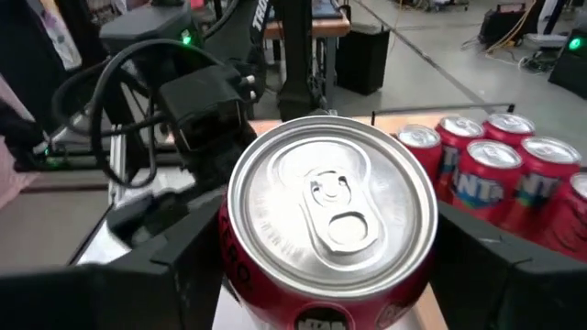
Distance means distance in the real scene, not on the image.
> Measure how far pixel (389,295) and pixel (581,67) are from each other. A rough figure will do. Don't use digits.
Three thousand nine hundred twenty-six millimetres.
> Am I right that pixel (339,95) is closer to the camera than pixel (481,145), or not? True or false?
False.
> How far off is pixel (208,160) from whoever took this picture? A rough figure will do. Don't use digits.
Two hundred twenty-four millimetres.
> Please determine whether pixel (311,58) is closer to the camera than pixel (581,67). True or false?
True.
> Check whether the distance from the camera to pixel (339,238) is below 50 millimetres. True or false?
False.
> What distance is pixel (389,295) from the camera at? A rough figure will do. Don't use digits.
Seventy-four millimetres.
